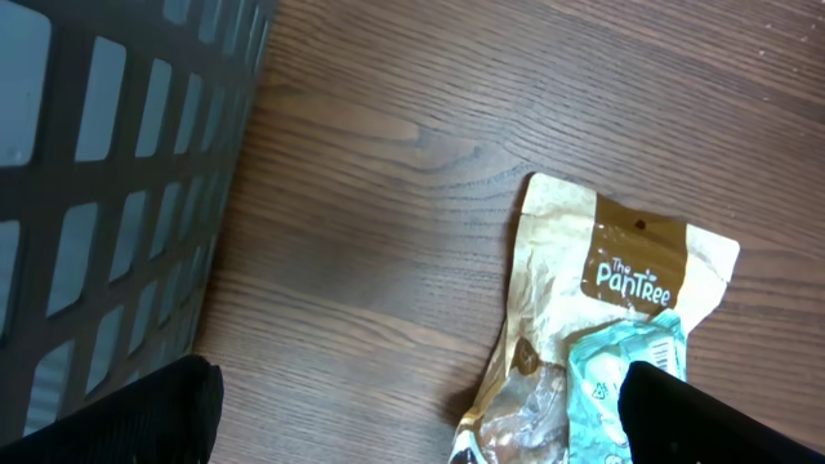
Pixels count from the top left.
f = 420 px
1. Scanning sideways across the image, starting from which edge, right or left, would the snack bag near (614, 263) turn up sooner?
right
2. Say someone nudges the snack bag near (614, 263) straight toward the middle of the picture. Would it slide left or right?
left
